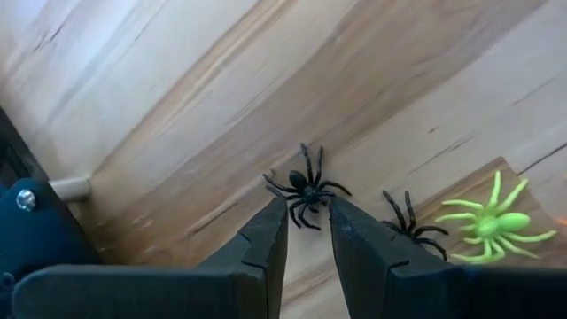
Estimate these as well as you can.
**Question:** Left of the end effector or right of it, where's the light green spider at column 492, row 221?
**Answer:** right

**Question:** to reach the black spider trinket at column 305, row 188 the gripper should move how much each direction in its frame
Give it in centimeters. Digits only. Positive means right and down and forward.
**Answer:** (-0.2, -0.6, 0.8)

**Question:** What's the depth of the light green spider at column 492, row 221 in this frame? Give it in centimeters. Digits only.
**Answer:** 9.7

